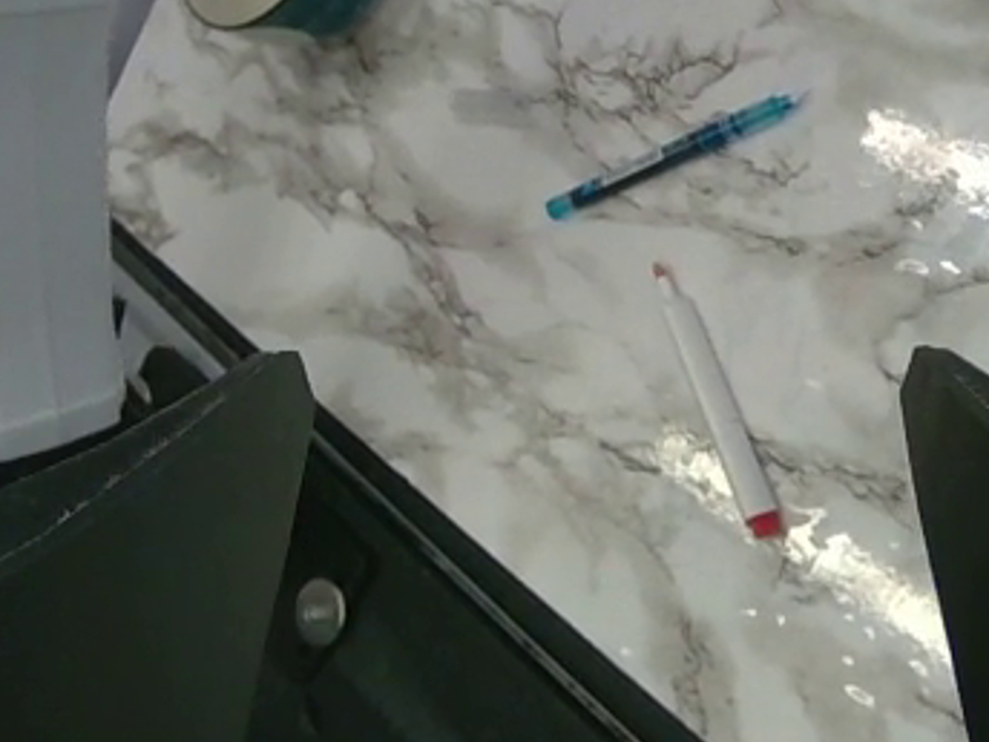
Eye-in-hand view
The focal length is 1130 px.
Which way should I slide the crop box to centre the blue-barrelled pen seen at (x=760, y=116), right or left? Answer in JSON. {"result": "right"}
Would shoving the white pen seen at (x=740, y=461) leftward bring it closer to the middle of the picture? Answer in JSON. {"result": "yes"}
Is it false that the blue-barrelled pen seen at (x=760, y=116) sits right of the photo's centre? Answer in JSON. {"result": "no"}
